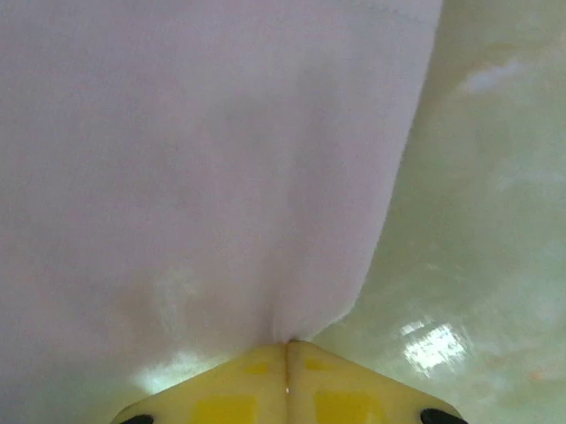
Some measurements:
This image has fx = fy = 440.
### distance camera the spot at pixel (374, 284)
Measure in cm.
9.8 cm

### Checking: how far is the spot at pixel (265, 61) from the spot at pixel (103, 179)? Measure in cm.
4.2 cm

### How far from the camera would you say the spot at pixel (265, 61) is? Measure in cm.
8.7 cm

